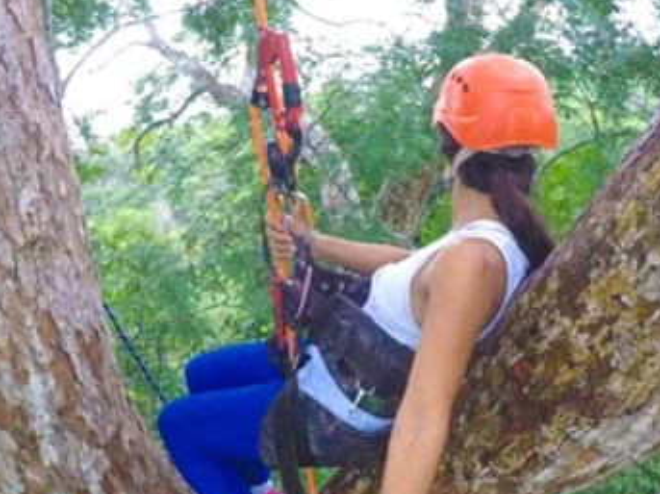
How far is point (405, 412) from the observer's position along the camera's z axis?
228 centimetres

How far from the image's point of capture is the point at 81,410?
2.71 metres

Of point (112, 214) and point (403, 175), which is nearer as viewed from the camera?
point (403, 175)

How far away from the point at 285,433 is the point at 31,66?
2.80 ft

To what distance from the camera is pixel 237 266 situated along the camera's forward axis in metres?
6.05

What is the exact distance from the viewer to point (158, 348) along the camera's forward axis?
20.7 feet

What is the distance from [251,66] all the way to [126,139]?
7.94 ft

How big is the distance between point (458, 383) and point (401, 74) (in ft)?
12.3

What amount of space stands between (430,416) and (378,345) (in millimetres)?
395

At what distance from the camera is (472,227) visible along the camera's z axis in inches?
99.9

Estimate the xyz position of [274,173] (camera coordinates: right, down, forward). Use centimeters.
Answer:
(-11, -15, 279)

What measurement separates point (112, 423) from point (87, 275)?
12.3 inches

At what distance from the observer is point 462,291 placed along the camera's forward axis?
2.38 metres

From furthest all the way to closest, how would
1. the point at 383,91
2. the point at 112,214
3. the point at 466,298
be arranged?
the point at 112,214
the point at 383,91
the point at 466,298

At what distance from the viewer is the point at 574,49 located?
5890 mm

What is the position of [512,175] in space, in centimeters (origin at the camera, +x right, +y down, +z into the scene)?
(35, -14, 266)

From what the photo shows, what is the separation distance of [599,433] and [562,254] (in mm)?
370

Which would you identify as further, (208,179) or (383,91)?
(208,179)

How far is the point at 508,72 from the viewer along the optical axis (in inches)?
104

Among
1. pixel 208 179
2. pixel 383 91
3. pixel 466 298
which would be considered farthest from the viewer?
pixel 208 179

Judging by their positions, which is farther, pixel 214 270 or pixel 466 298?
pixel 214 270

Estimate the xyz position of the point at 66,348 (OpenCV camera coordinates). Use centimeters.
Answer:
(-50, 19, 265)

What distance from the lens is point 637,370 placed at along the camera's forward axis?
98.5 inches
